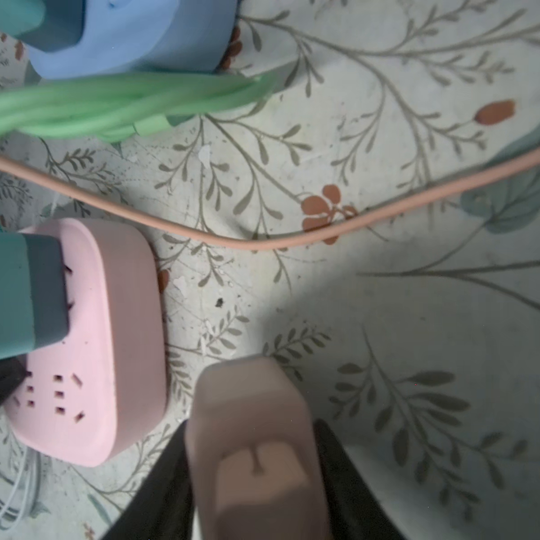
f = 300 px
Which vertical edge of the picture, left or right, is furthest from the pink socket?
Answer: Right
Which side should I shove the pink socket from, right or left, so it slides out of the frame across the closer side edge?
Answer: Right
